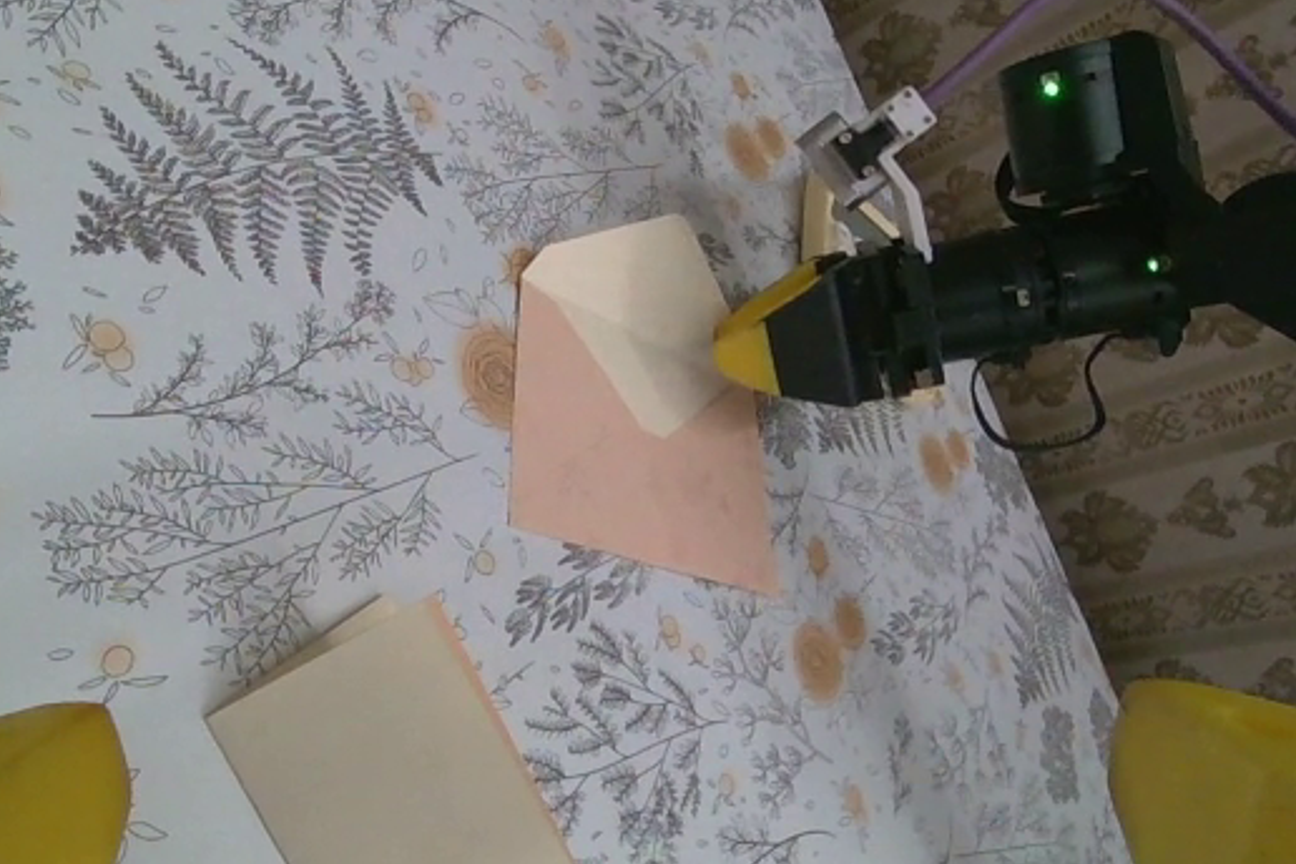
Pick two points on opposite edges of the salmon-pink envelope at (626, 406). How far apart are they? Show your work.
True size: about 16.1 cm
Edges: (605, 232), (645, 561)
Size in pixels = sqrt((645 - 605)^2 + (561 - 232)^2) = 331 px
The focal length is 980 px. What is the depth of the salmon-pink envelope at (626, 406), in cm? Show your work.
Distance from the camera = focal length * true size / size in pixels = 980 * 16.1 / 331 = 47.7 cm
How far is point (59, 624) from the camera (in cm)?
25.6
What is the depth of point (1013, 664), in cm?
62.8
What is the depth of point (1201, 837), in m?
0.08
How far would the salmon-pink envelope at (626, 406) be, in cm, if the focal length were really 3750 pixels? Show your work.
Distance from the camera = focal length * true size / size in pixels = 3750 * 16.1 / 331 = 182.4 cm
